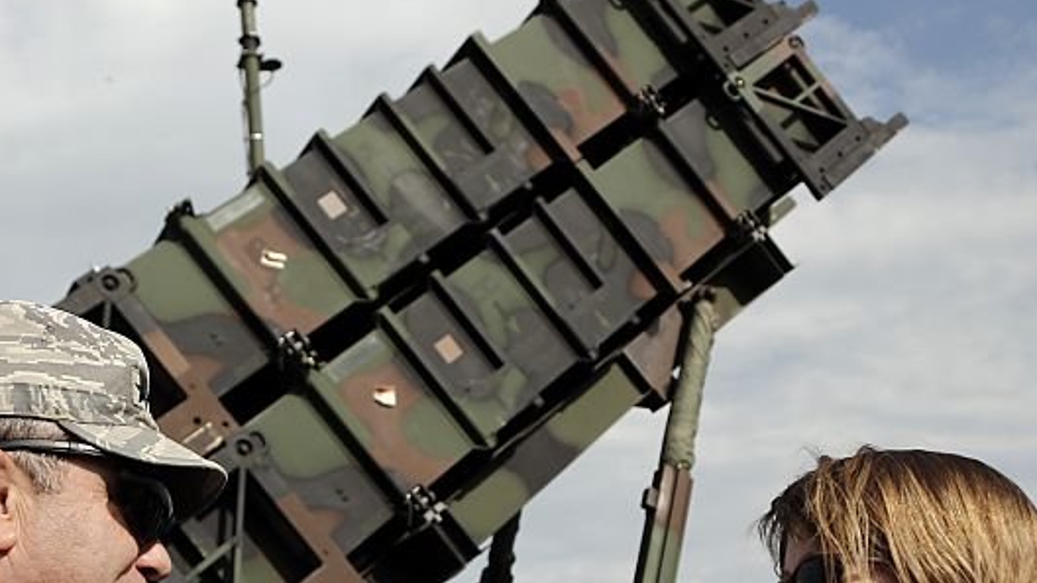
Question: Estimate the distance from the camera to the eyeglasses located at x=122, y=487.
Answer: Roughly 173 cm

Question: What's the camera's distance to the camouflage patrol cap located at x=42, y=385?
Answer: Roughly 169 cm

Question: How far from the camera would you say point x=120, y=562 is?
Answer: Roughly 173 cm

